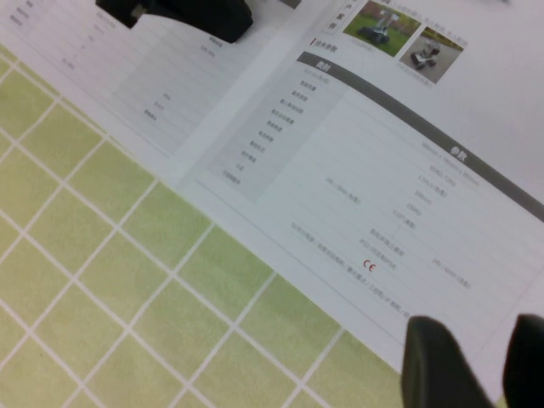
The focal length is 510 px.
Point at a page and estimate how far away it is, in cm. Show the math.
Pixel: (378, 172)
Edges: (324, 308), (534, 51)
Apparent span = sqrt((534 - 324)^2 + (308 - 51)^2) = 332 px
Actual span: about 19.0 cm
Distance from the camera = focal length * actual span / apparent span = 510 * 19.0 / 332 = 29.2 cm
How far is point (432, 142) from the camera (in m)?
0.295
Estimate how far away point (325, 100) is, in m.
0.311
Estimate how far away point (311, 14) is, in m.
0.327
